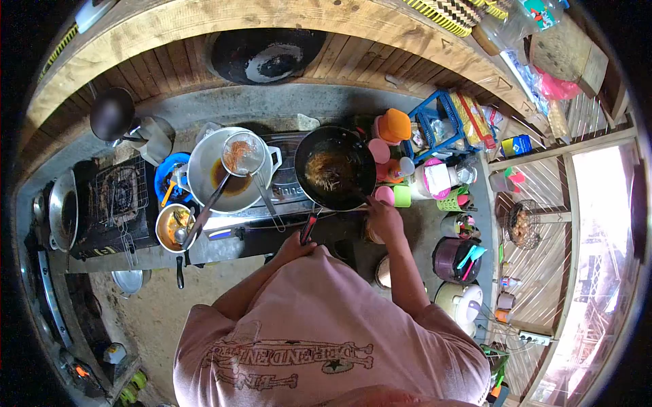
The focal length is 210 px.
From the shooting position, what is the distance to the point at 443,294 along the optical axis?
107.9 cm

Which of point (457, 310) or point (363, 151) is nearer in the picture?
point (363, 151)

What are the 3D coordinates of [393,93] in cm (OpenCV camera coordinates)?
(29.5, -54.0, 81.4)

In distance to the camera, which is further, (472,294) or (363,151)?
(472,294)

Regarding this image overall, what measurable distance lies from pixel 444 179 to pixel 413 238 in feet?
1.33

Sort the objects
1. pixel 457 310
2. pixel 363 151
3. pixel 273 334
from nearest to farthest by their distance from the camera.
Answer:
pixel 273 334, pixel 363 151, pixel 457 310

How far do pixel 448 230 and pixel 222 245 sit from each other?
4.064ft

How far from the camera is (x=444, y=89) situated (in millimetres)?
737

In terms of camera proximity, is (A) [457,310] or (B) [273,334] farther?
(A) [457,310]

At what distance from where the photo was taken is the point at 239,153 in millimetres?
632

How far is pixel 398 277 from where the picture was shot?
1.629ft

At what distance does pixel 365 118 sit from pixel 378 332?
1032 mm

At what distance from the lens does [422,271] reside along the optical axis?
3.723 feet

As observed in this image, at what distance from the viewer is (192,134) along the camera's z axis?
75.6 cm

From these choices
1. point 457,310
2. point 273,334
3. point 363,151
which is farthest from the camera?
point 457,310

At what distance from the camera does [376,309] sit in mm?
312

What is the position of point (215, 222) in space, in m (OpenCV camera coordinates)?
(-0.423, 0.039, 0.691)

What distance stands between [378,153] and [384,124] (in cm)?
15.1

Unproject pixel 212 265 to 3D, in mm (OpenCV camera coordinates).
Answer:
(-869, 404, 1339)

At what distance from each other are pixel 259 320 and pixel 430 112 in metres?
1.15

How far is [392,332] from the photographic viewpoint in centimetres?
26.1

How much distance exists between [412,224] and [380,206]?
2.267ft

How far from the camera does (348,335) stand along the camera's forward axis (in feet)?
0.82
